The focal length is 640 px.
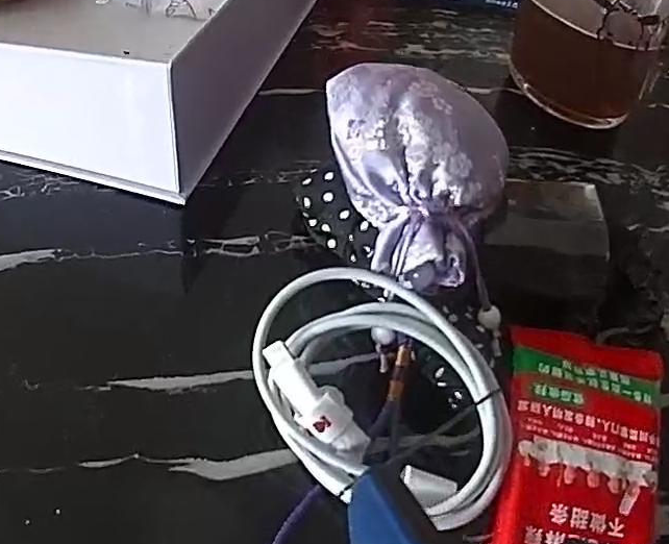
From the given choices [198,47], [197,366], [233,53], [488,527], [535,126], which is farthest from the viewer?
[535,126]

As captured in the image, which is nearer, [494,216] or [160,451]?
[160,451]

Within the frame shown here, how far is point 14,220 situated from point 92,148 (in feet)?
0.138

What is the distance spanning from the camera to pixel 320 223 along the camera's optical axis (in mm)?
227

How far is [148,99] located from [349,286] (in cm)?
9.5

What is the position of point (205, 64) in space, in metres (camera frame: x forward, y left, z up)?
(0.229, 0.045, 0.078)

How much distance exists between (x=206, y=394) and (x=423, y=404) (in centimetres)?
6.8

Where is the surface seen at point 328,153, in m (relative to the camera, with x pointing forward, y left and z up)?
(0.275, 0.001, 0.051)

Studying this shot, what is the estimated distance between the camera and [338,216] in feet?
0.726

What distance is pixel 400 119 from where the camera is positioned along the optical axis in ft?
0.622

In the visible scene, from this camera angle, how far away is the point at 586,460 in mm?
174

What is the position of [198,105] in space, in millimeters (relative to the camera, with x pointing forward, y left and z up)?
(232, 49, 63)

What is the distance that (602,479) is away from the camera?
172 mm

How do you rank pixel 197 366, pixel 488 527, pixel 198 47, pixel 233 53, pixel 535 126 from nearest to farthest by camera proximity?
pixel 488 527 < pixel 197 366 < pixel 198 47 < pixel 233 53 < pixel 535 126

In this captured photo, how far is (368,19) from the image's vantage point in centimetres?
37.0

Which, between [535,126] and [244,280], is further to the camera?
[535,126]

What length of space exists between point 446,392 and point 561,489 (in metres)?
0.047

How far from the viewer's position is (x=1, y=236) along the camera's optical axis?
219mm

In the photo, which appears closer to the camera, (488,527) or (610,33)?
(488,527)

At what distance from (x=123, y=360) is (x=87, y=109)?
95mm

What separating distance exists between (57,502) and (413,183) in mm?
137

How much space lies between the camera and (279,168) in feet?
0.867

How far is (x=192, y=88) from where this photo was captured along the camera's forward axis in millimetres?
223
